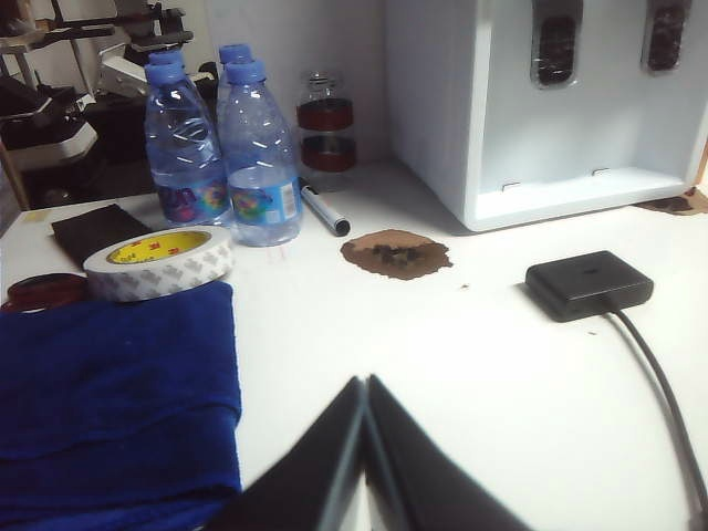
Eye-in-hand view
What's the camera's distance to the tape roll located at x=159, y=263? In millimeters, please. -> 384 mm
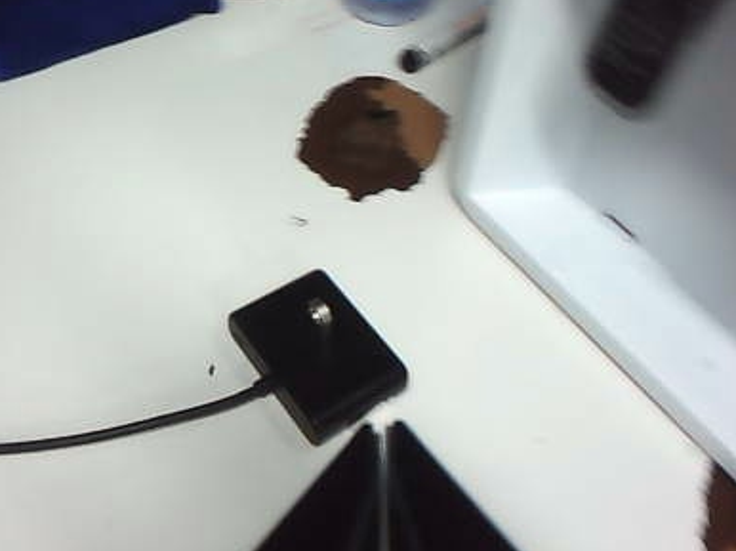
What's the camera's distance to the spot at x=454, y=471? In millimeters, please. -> 380 mm
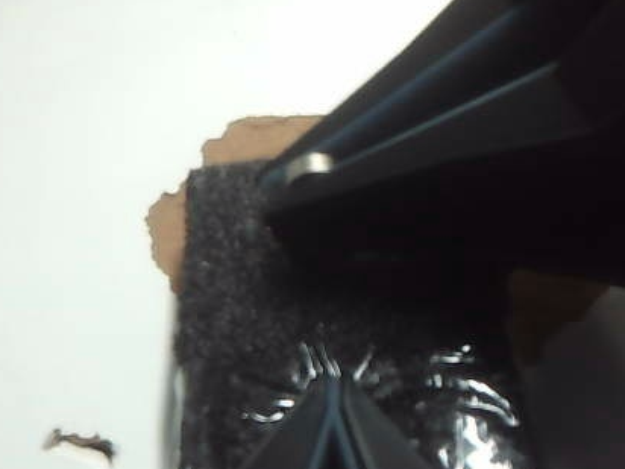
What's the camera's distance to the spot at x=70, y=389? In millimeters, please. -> 178 mm
